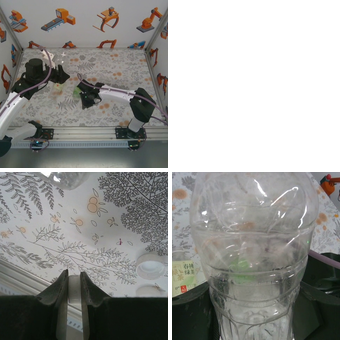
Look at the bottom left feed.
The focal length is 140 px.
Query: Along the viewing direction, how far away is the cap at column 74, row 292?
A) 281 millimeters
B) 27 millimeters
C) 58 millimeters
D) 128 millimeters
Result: D
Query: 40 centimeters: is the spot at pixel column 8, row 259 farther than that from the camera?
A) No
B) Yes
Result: A
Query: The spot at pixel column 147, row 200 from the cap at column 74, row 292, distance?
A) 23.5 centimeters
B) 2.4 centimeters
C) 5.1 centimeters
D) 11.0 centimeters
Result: D
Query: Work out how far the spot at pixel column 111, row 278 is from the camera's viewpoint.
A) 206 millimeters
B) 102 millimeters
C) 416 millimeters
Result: A
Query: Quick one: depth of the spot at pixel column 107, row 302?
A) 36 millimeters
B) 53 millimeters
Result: A
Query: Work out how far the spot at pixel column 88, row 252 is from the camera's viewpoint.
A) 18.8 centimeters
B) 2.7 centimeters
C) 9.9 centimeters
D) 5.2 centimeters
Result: A
